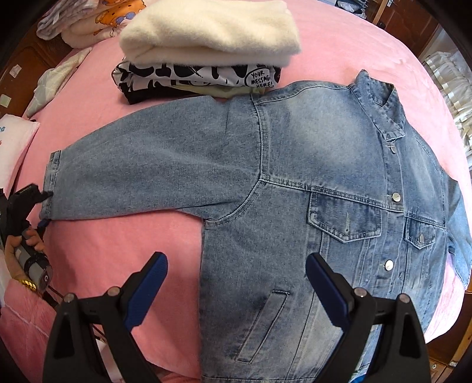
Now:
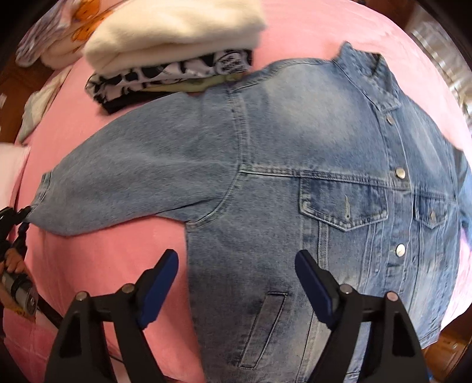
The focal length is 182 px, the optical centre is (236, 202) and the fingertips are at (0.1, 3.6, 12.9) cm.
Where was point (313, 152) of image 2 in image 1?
[323, 171]
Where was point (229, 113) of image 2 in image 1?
[254, 125]
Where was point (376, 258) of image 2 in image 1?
[367, 269]
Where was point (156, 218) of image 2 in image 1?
[176, 213]
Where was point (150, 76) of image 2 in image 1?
[181, 75]
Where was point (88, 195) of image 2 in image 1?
[104, 181]
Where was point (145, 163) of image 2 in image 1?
[171, 159]
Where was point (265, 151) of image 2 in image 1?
[282, 164]
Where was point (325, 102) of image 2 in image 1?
[338, 126]
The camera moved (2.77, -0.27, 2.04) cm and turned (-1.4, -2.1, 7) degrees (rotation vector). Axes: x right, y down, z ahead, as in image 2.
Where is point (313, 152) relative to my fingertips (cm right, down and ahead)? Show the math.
In image 1: (323, 171)
Lens distortion: too large to triangulate
Estimated depth ≈ 18.8 cm
Right of the camera ≈ 8.7 cm
Down from the camera ≈ -5.7 cm
From the fingertips = (right, down, depth) - fingertips = (8.7, -5.7, 18.8) - (0.1, 3.6, 12.9) = (8.6, -9.3, 5.9) cm
Would closing now pinch that exact spot? no
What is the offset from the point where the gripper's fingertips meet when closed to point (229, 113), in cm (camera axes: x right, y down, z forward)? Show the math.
In image 1: (254, 125)
Lens distortion: too large to triangulate
Estimated depth ≈ 20.8 cm
Right of the camera ≈ -0.9 cm
Down from the camera ≈ -11.1 cm
From the fingertips = (right, down, depth) - fingertips = (-0.9, -11.1, 20.8) - (0.1, 3.6, 12.9) = (-1.0, -14.7, 7.9) cm
Would closing now pinch that exact spot? no
